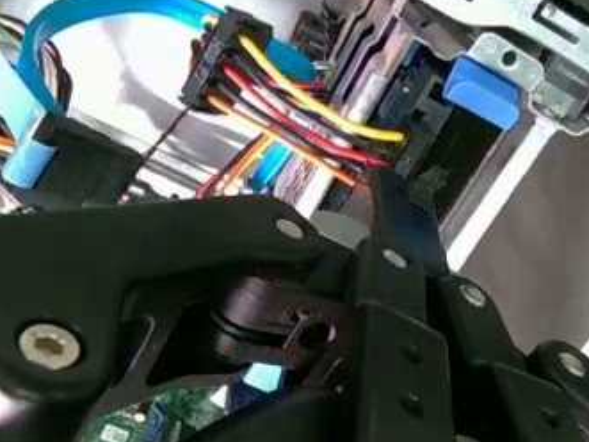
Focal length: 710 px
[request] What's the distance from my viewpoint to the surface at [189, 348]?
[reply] 0.108 metres
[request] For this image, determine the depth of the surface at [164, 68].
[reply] 0.315 metres
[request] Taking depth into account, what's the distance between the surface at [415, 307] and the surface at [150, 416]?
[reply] 0.287 metres
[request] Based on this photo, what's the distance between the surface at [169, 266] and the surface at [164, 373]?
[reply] 0.021 metres
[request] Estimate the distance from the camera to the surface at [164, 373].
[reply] 0.105 metres
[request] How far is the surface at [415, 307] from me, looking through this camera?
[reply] 0.109 metres
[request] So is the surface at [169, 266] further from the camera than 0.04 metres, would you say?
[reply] Yes
